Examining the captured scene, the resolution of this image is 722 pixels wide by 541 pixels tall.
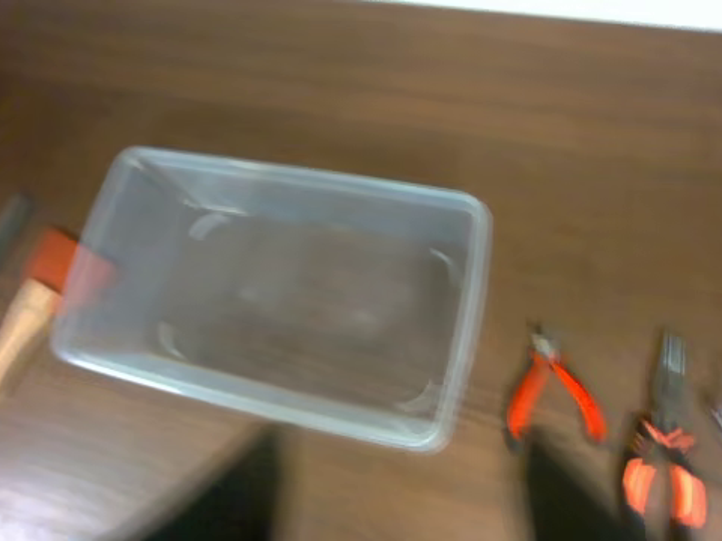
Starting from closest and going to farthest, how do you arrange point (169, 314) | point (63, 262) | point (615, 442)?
point (615, 442) → point (169, 314) → point (63, 262)

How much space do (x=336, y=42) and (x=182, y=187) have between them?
0.230 meters

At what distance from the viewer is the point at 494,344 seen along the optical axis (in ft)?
1.379

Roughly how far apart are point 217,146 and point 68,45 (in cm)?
26.5

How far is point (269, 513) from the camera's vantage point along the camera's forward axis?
0.086m

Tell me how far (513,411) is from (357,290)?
174mm

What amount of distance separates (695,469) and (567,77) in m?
0.370

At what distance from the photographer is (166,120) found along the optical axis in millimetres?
562

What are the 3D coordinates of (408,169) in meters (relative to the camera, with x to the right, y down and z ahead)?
(0.048, -0.100, 0.481)

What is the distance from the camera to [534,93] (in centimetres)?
47.1

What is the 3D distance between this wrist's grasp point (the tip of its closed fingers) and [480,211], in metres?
0.277

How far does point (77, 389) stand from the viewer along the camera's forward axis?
0.497 m

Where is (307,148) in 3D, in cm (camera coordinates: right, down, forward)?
(-5.4, -12.7, 51.2)

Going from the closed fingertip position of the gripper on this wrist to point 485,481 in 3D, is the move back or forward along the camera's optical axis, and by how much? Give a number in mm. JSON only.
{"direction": "forward", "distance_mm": 300}

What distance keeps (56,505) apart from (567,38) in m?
0.669

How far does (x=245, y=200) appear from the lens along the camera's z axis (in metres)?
0.472

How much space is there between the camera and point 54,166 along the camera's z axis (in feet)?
1.898

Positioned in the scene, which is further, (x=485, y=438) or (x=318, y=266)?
(x=318, y=266)

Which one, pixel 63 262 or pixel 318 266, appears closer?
pixel 318 266

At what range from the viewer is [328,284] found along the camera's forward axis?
0.467 metres

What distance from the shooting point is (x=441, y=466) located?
1.330 ft

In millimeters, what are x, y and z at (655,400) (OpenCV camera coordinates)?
(238, 105, 375)

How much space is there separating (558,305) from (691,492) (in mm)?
171

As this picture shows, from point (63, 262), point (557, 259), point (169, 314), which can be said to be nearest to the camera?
point (557, 259)

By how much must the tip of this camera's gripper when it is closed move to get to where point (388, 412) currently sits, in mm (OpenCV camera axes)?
(18, 89, 331)

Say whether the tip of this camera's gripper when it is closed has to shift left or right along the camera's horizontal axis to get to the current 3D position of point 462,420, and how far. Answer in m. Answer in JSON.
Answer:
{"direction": "right", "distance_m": 0.080}

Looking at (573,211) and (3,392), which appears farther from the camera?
(3,392)
